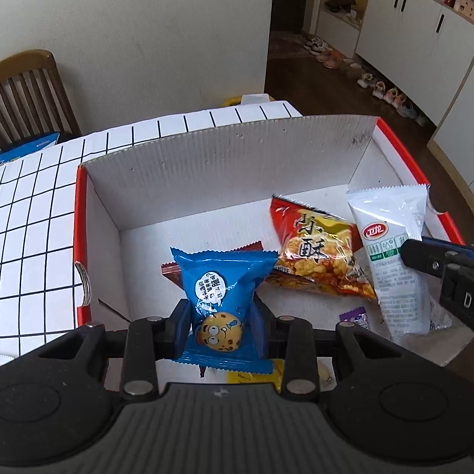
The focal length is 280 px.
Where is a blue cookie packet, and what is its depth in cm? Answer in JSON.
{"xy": [219, 282], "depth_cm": 14.5}
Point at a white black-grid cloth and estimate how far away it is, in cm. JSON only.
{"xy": [4, 284], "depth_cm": 25.6}
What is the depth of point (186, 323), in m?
0.12
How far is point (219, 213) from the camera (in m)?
0.29
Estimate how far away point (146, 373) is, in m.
0.07
